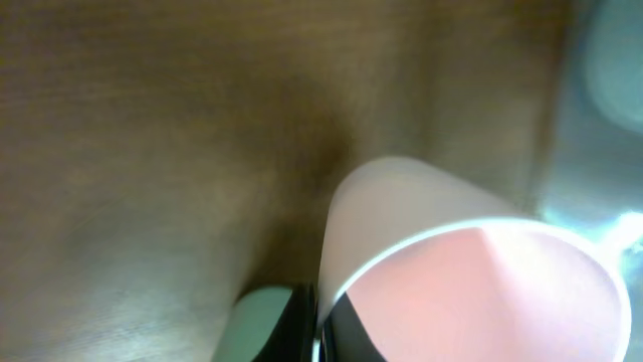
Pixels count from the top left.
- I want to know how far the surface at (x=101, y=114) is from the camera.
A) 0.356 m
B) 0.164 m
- B)
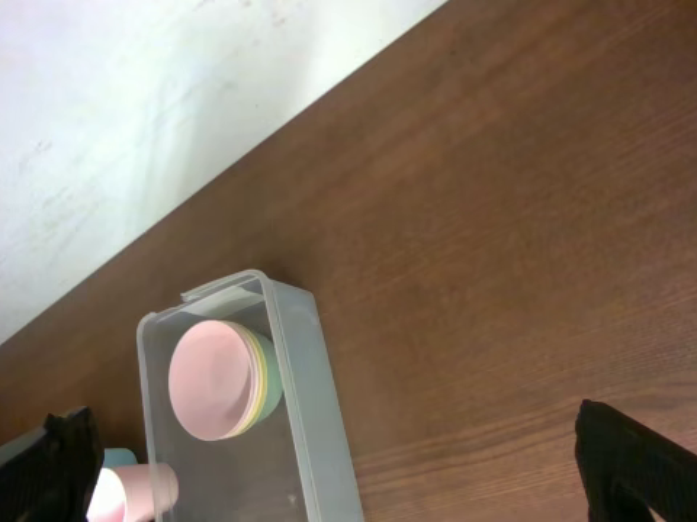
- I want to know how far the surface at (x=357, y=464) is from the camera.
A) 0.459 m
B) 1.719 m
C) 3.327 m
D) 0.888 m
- A)
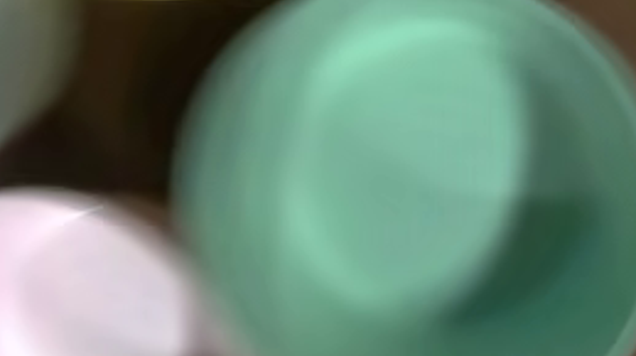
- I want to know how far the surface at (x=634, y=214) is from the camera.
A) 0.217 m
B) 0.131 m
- A)
